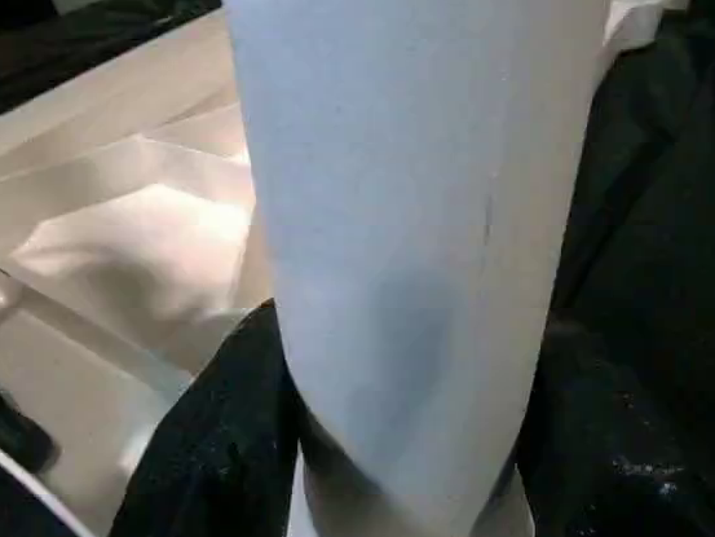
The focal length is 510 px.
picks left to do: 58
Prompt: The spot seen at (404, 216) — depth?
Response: 53 mm

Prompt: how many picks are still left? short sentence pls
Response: There are 58 picks left to do.

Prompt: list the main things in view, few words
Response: white rounded object, black material, pale panels, thin white cord

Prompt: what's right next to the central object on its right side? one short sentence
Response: Black material is next to the central object on its right.

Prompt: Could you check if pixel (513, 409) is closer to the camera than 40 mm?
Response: No

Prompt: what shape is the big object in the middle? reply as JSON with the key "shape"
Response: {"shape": "tapered cylinder"}

